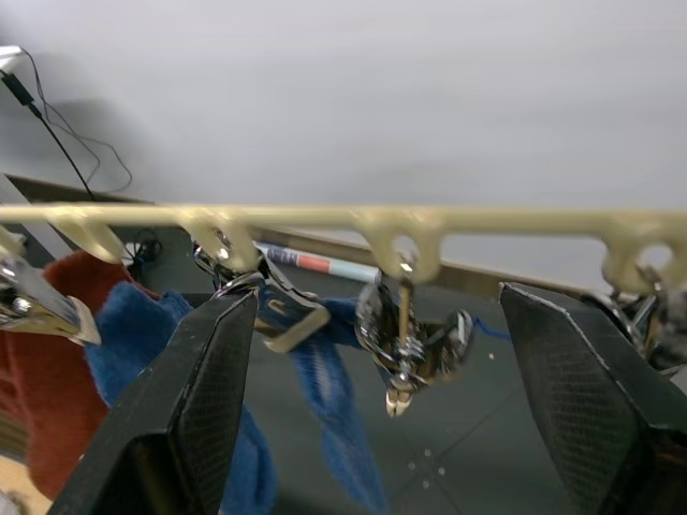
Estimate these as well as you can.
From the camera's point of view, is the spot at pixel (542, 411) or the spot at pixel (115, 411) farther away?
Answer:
the spot at pixel (542, 411)
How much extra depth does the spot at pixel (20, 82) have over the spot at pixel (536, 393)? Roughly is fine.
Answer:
about 32 inches
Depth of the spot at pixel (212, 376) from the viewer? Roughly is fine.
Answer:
about 3 inches
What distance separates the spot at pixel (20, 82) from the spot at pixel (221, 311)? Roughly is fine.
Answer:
about 44 inches
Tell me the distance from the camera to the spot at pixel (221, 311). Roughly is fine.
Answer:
about 3 inches
